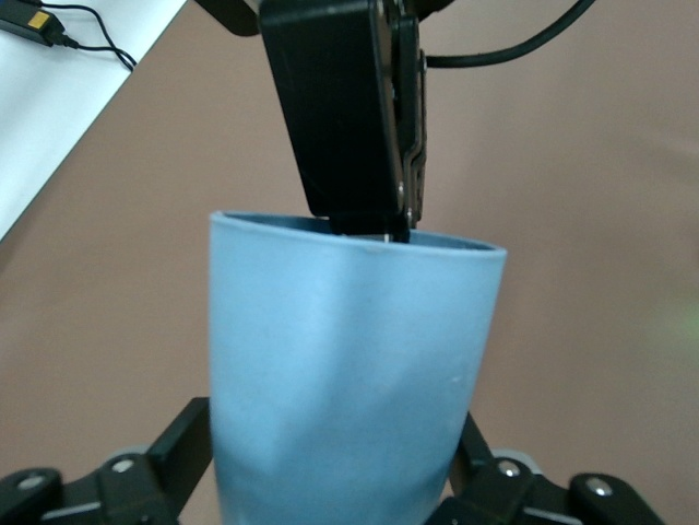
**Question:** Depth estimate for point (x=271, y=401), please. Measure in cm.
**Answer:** 10.1 centimeters

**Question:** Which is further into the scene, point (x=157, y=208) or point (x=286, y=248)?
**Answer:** point (x=157, y=208)

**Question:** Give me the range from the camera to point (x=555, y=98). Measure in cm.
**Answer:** 67.2 centimeters

